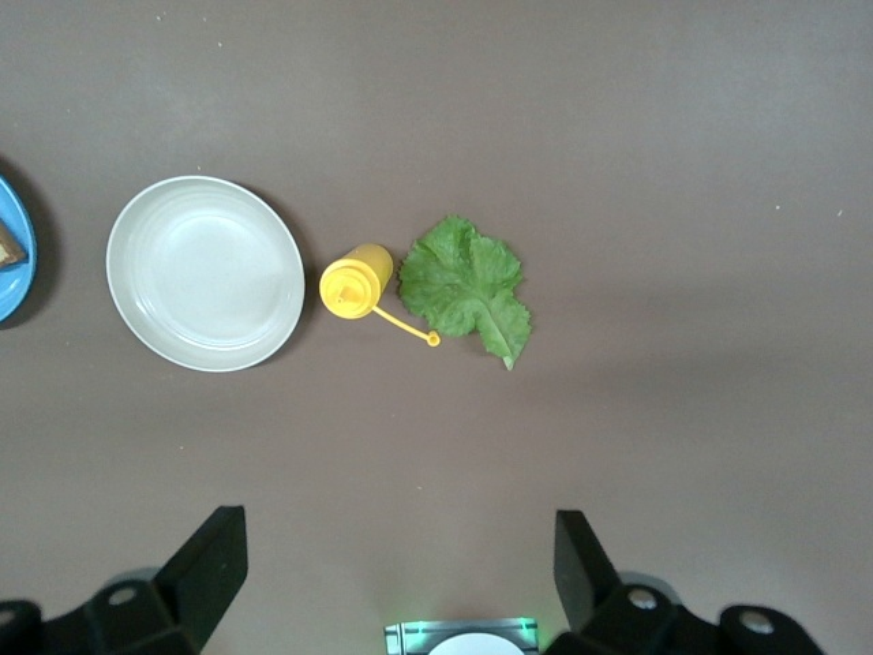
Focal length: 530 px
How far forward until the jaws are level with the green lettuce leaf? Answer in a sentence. That'd be 38.2 centimetres.
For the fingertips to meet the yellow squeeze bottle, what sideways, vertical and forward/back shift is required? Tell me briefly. Approximately 5.3 centimetres left, 6.7 centimetres up and 24.5 centimetres forward.
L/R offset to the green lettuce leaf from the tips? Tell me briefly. Maybe 3.4 centimetres right.
